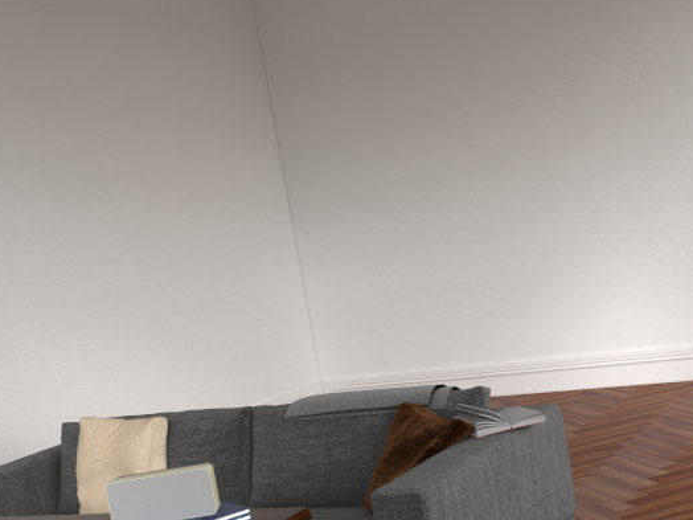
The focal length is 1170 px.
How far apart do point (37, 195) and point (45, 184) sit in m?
0.10

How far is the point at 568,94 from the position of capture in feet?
27.2

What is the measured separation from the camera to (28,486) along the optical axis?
5381 mm

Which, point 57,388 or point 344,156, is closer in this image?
point 57,388

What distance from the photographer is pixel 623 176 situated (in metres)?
8.14

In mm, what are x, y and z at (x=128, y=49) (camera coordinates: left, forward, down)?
(1464, 8148, -1409)

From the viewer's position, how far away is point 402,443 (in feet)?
14.1

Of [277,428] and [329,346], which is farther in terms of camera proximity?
[329,346]

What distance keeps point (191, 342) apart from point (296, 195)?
1798 mm

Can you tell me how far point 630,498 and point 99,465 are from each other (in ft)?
7.97

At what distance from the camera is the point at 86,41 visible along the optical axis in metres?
7.80

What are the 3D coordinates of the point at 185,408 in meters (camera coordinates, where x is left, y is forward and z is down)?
(1.11, 8.11, 1.03)

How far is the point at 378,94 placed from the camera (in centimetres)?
904

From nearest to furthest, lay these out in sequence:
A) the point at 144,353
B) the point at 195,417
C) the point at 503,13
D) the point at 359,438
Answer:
the point at 359,438
the point at 195,417
the point at 144,353
the point at 503,13

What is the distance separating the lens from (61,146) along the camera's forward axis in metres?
7.47

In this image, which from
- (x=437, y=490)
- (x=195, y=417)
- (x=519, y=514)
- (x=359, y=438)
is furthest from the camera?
(x=195, y=417)

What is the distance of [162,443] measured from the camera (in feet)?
16.7

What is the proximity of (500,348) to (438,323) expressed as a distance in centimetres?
54

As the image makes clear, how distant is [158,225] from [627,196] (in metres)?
3.25

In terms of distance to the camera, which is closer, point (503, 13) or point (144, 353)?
point (144, 353)

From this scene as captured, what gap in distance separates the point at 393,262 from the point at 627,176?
1967mm

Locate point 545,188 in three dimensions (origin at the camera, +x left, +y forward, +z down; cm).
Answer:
(-143, 844, -51)

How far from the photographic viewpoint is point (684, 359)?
26.4 ft
